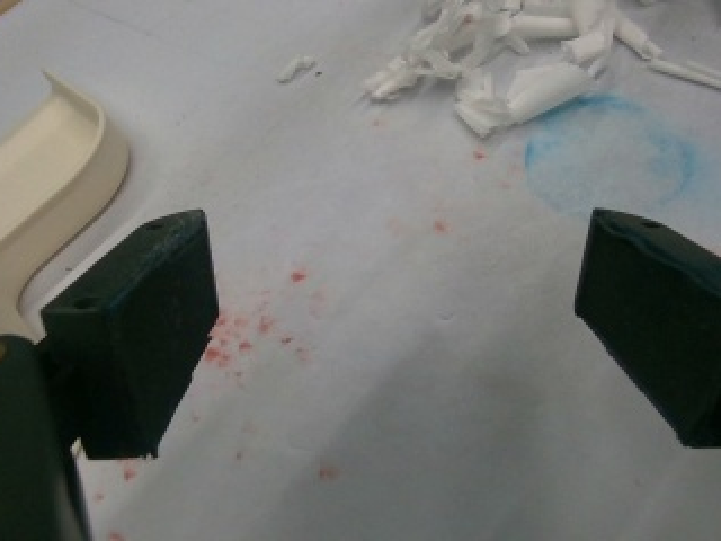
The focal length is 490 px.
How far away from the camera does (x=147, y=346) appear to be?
74 mm

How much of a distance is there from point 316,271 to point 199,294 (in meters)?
0.06

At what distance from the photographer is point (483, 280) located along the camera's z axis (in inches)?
5.19

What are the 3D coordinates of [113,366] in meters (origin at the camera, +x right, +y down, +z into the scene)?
(-0.034, 0.013, 0.068)

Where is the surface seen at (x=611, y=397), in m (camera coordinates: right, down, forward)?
(0.057, 0.029, 0.108)

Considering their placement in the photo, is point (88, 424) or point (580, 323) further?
point (580, 323)

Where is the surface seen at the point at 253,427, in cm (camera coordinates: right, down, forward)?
(-2.8, 4.1, 12.8)

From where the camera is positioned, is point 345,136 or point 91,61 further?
point 91,61

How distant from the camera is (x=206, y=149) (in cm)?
19.4

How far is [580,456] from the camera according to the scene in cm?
10.4

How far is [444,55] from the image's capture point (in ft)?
0.60

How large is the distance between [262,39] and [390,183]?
0.12m

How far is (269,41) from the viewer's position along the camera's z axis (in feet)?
0.73

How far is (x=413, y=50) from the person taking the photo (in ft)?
0.61

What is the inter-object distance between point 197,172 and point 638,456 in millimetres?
168

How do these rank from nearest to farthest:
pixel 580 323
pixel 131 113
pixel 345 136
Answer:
pixel 580 323 < pixel 345 136 < pixel 131 113

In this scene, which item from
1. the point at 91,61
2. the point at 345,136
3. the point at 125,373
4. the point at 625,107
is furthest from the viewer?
the point at 91,61

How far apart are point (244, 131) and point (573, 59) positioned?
0.12 meters

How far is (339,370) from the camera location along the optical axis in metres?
0.13

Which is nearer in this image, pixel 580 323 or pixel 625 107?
pixel 580 323

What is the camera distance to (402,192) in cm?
15.5

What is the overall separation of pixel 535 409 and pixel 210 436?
0.08 meters

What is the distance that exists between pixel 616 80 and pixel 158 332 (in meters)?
0.16
